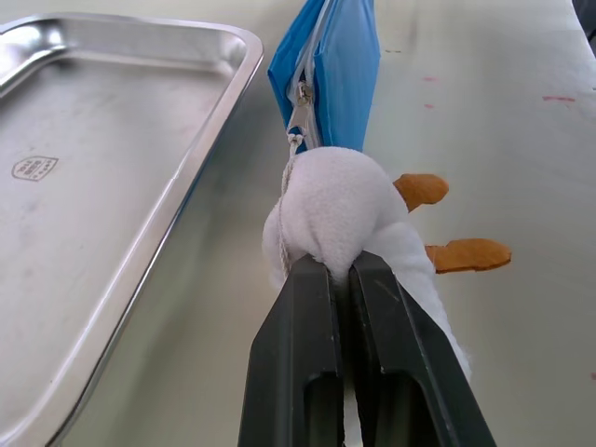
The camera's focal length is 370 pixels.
Estimate depth: the spot at (573,200). Use cm.
=> Approx. 19.5 cm
depth check: the spot at (301,282) vs the spot at (283,200), which is farther
=> The spot at (283,200)
Which has the larger distance to the camera, the spot at (544,87) or the spot at (109,243)?
=> The spot at (544,87)
In this picture, how far from the camera is the spot at (11,85), in cm?
=> Approx. 28.7 cm
Work out how far the spot at (554,79) is from the camera's viewpoint. Use cm.
=> Approx. 26.8 cm
